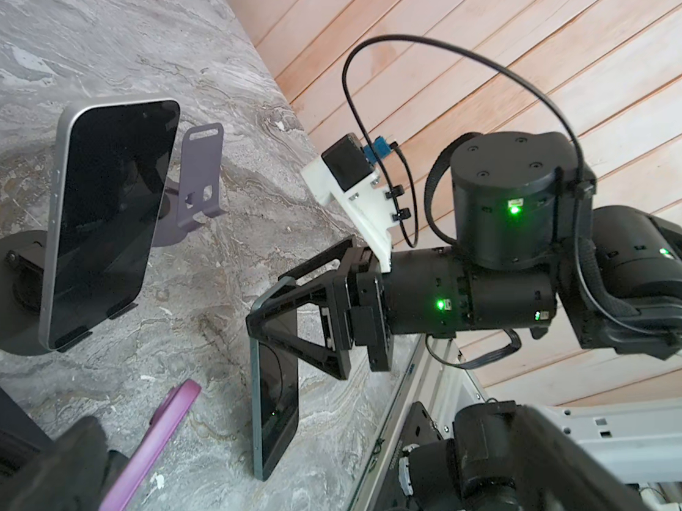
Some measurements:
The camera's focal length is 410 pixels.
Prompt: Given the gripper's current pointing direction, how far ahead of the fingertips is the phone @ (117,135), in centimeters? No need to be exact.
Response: 13 centimeters

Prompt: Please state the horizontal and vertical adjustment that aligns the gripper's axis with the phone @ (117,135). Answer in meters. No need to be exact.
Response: 0.09 meters to the left and 0.02 meters up

